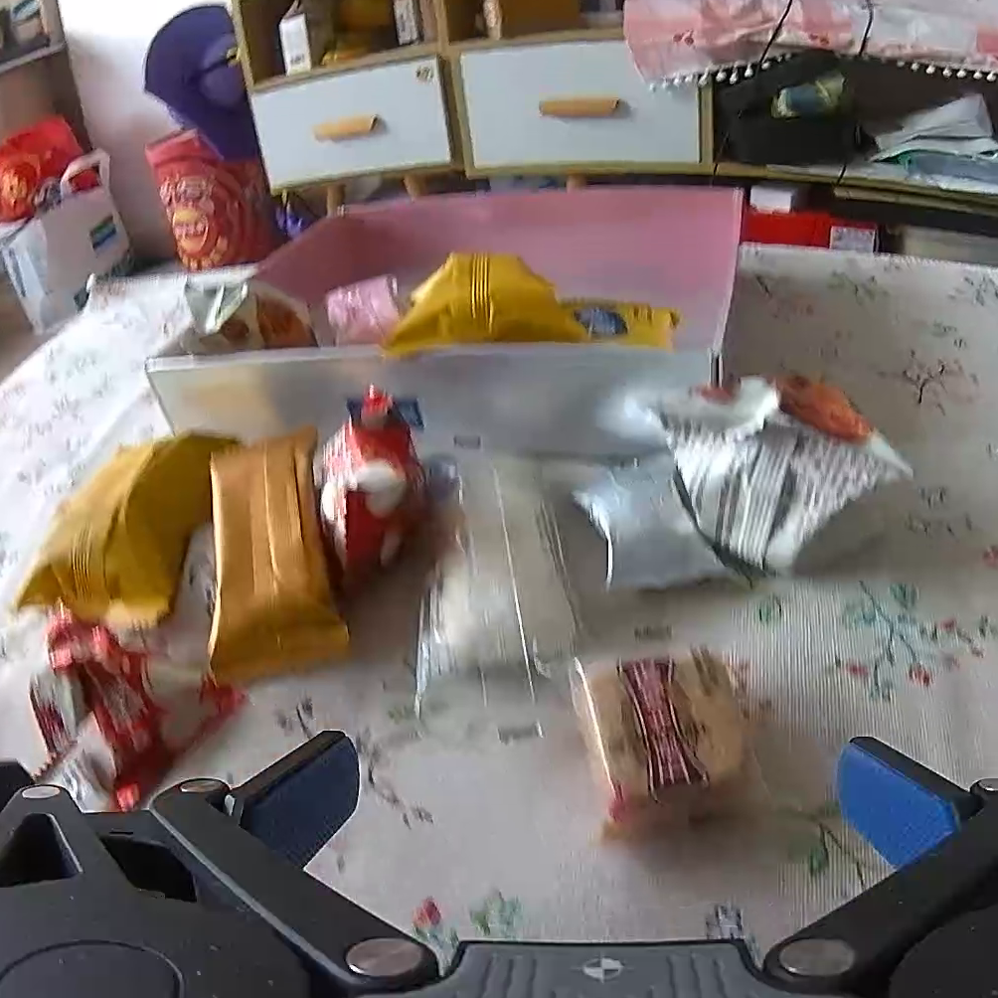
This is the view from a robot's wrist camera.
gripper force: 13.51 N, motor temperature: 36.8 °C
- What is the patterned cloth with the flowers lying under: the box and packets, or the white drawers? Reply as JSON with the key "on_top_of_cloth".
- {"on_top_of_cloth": "the box and packets"}
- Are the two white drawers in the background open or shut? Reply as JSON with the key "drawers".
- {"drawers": "shut"}
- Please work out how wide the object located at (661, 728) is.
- I'd put it at 38 millimeters.
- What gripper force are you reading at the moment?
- My gripper force reads 13.51 N.
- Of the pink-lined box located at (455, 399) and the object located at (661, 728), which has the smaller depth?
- That would be the object located at (661, 728).
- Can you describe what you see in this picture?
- Several packaged snack-like items lie on a table with a floral cloth, some of them inside a box with a pink interior, with my gripper in the foreground and furniture behind.
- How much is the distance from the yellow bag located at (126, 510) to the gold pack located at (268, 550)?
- 69 millimeters
